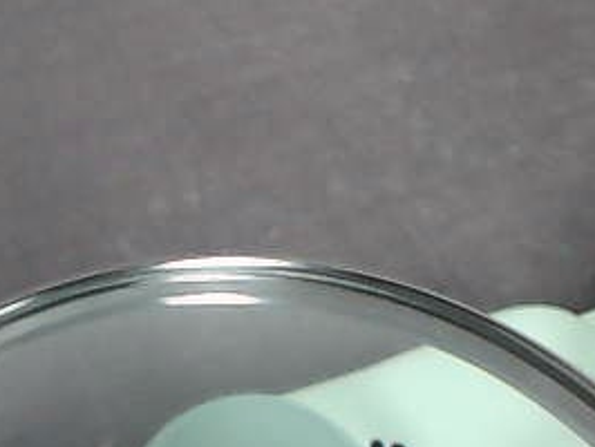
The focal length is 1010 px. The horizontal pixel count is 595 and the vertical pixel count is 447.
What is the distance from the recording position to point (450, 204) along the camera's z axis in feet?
1.710

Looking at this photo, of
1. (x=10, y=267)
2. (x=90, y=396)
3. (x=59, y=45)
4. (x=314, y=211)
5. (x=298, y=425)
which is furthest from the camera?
(x=59, y=45)

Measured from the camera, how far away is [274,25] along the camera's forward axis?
23.88 inches

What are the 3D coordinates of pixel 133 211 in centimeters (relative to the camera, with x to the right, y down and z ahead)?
(-8.3, -0.6, 50.7)

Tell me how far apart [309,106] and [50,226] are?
16.0cm

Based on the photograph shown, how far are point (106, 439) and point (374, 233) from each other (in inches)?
13.58

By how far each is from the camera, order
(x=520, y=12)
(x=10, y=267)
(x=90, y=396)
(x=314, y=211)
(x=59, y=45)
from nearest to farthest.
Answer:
(x=90, y=396) < (x=10, y=267) < (x=314, y=211) < (x=59, y=45) < (x=520, y=12)

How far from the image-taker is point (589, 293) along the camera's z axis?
0.489 m

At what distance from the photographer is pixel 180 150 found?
53.6cm

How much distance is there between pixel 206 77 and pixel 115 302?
0.404 metres

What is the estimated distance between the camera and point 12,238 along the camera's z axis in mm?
491

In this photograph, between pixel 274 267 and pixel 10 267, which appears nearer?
pixel 274 267

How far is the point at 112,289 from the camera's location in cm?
18.4

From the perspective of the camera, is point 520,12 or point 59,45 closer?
point 59,45

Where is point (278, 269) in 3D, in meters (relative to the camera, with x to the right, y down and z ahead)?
(-0.004, 0.009, 0.189)

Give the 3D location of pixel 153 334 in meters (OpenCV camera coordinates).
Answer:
(-0.026, 0.020, 0.180)

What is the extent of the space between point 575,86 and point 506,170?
0.269ft

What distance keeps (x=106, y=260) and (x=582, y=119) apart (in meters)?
0.271

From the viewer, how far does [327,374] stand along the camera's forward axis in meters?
0.179

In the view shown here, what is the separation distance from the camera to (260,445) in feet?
0.373

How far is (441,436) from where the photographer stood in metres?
0.170

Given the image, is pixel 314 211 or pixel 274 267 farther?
pixel 314 211

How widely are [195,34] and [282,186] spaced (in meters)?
0.129
